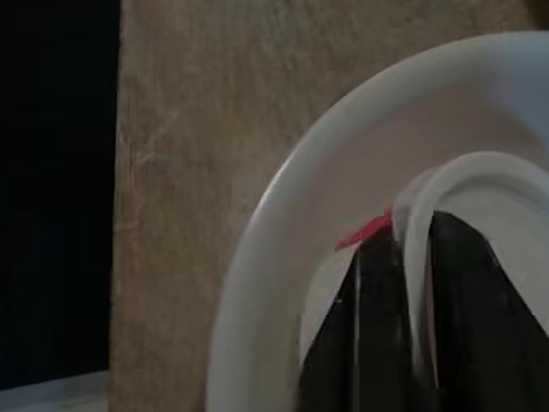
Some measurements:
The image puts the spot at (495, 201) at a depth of 4.5 inches.
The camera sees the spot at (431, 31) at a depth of 8.3 inches.
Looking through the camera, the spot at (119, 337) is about 7.2 inches away.
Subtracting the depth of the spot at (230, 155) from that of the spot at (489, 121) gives -1.3 inches.
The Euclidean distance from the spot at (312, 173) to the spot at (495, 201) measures 2.1 inches.
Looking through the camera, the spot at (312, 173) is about 6.1 inches away.
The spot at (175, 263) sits 7.4 inches from the camera.
